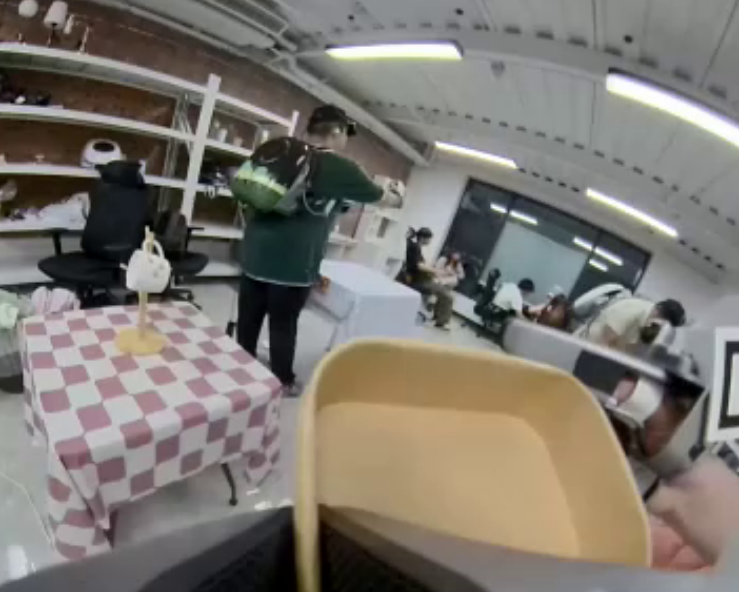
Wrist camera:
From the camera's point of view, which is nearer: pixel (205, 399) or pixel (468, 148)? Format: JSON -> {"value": "pixel (205, 399)"}
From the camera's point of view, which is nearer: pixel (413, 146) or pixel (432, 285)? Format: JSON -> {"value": "pixel (432, 285)"}
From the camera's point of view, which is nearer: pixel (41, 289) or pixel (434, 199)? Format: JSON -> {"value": "pixel (41, 289)"}
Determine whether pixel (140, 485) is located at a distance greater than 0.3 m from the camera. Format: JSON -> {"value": true}
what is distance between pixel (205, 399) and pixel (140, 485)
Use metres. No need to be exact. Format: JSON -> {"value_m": 0.3}
